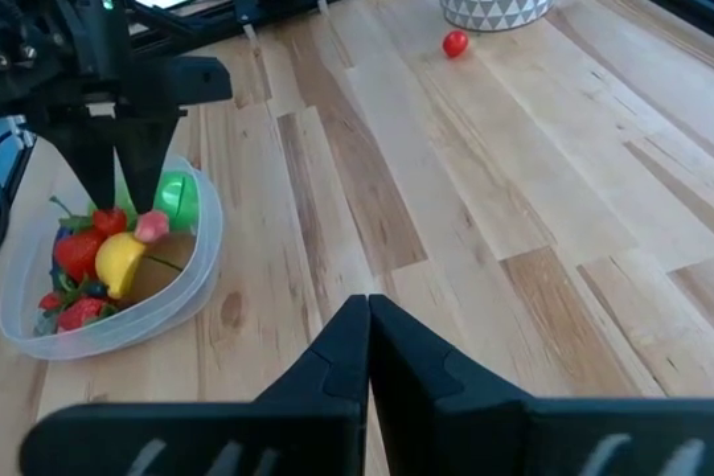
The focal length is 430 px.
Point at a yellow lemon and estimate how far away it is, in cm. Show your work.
Position in the image: (120, 250)
Endpoints: (107, 285), (128, 233)
Span in the image = √((128 − 107)² + (285 − 233)²) = 56 px
True span ≈ 4.3 cm
Depth = focal length × true span / span in the image = 430 × 4.3 / 56 = 33.0 cm
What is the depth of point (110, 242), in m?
0.33
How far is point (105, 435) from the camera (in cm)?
3.5
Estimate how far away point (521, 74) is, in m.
0.43
